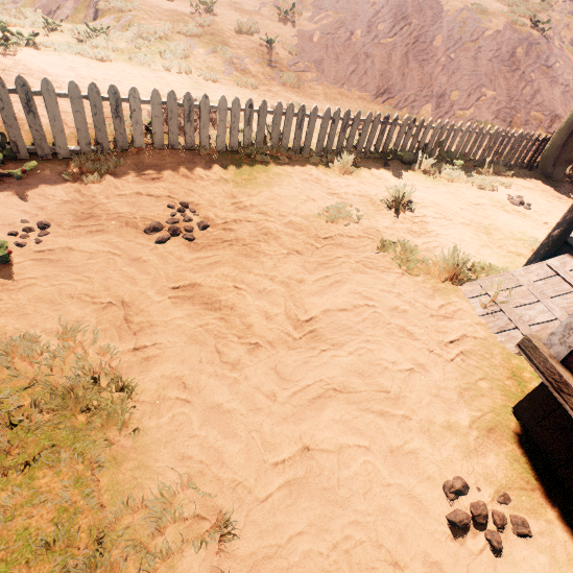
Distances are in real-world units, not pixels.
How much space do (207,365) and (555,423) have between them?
2.71 metres

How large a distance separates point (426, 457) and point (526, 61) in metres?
15.7

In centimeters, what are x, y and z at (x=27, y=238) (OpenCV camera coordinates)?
(-269, -50, 363)

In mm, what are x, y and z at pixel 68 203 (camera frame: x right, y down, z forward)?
(-2688, -1037, 4276)

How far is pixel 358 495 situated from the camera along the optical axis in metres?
2.27

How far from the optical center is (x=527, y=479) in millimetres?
2324

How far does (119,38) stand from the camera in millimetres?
10224

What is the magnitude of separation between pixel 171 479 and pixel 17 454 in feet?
3.06

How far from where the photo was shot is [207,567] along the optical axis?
1.88m

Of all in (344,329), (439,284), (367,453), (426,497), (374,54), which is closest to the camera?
(426,497)

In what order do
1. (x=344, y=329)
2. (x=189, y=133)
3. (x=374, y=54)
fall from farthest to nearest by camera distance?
(x=374, y=54), (x=189, y=133), (x=344, y=329)

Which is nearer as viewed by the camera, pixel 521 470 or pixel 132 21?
pixel 521 470

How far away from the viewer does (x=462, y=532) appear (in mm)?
2136

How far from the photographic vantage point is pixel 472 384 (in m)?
2.85

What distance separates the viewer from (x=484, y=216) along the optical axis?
6026 mm

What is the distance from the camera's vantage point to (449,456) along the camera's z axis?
2.39 meters

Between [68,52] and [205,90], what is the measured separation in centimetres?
362

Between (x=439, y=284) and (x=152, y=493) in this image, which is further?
(x=439, y=284)

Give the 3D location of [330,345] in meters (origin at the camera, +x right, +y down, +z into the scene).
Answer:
(0.42, 0.55, 3.08)

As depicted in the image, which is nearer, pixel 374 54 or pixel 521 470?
pixel 521 470

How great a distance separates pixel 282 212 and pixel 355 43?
38.0ft

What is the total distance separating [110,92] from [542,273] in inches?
240

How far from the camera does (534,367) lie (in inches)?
91.4
